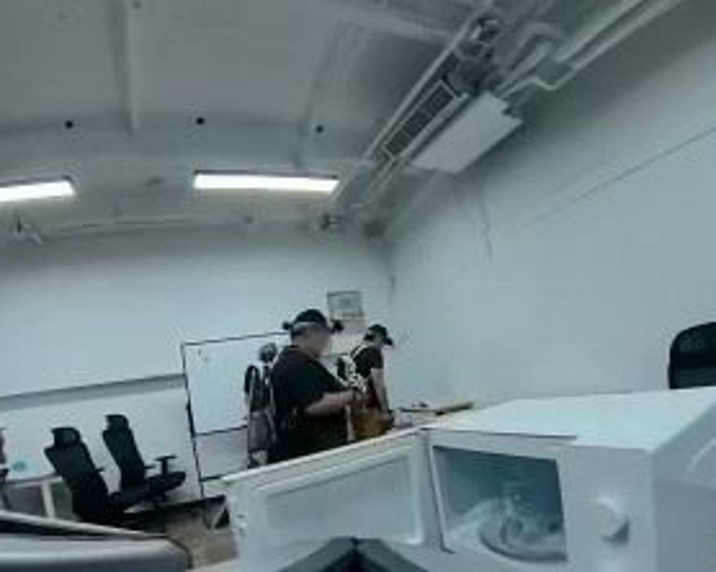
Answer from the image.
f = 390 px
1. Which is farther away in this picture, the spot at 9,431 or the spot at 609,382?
the spot at 9,431
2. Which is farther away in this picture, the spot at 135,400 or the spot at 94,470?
the spot at 135,400
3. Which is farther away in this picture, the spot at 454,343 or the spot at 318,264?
the spot at 318,264
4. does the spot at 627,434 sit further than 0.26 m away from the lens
yes
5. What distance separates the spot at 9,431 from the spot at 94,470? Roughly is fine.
approximately 1.2 m
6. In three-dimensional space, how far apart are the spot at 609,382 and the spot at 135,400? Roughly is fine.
approximately 4.3 m
